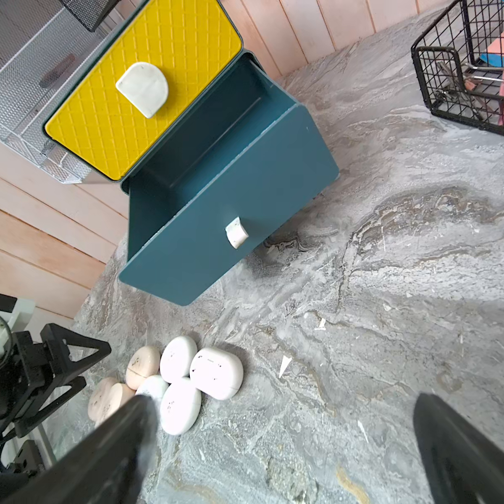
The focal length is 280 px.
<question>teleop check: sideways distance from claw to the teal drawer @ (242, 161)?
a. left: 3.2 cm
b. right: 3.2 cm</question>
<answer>a</answer>
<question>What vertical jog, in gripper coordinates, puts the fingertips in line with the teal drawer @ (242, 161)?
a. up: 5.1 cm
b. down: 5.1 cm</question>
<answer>a</answer>
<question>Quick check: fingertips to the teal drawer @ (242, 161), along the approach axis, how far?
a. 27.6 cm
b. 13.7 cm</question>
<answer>b</answer>
